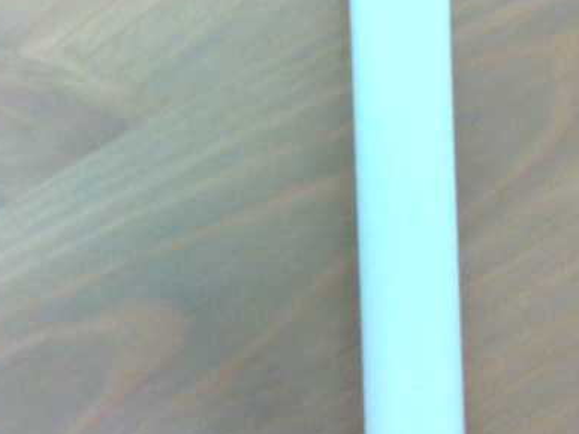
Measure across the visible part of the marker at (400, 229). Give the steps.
Actual span ≈ 1.4 cm
Edges: (357, 231), (456, 228)
Span in the image = √((456 - 357)² + (231 - 228)²) = 99 px
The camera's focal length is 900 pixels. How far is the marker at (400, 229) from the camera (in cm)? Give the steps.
Depth = focal length × actual span / span in the image = 900 × 1.4 / 99 = 12.7 cm
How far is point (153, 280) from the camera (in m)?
0.147
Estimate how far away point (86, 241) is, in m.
0.147
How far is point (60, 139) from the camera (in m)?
0.148
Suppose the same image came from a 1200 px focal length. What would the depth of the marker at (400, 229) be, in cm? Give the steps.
Depth = focal length × actual span / span in the image = 1200 × 1.4 / 99 = 17.0 cm
